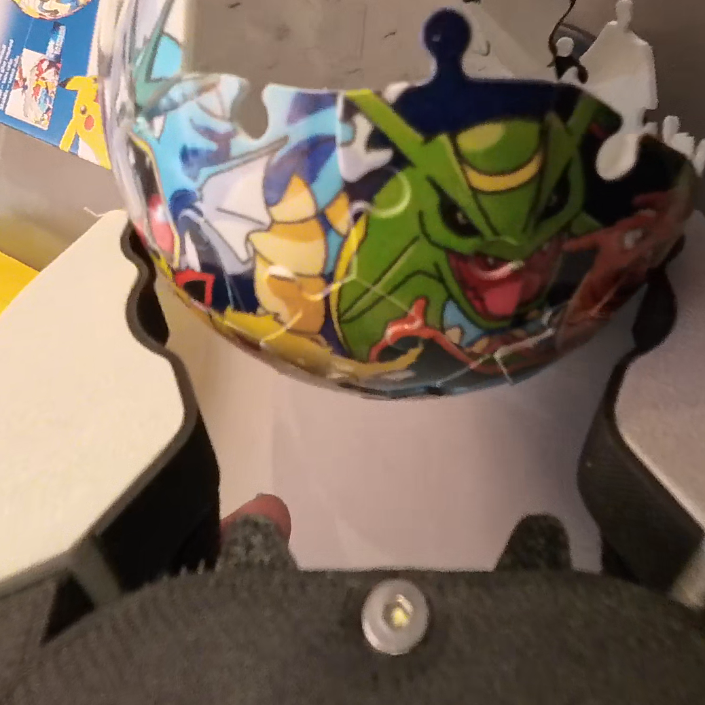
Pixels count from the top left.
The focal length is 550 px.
Measured from the camera, is the half-built puzzle ball at (454,240) farther than the point at (17,363)? Write 1 for yes and 0 for no.
0
Kindly provide the distance between the half-built puzzle ball at (454,240) and the point at (67,17). In centimeters, please. No need to be exact. Tell me briefly.
Somewhere around 25 centimeters.
Find the distance between the point at (159,147) and the camera. In centimeters, please. No need to be exact. Tell me briefly.
8 centimeters from the camera.
Say which is more distant from the camera: the point at (67,17) or the point at (360,624). Tell me briefly.
Farther: the point at (67,17)
Please estimate how far the point at (664,583) lies from the point at (17,363). In centimeters, please. No need to be exact. Tell me briefly.
roughly 9 centimeters
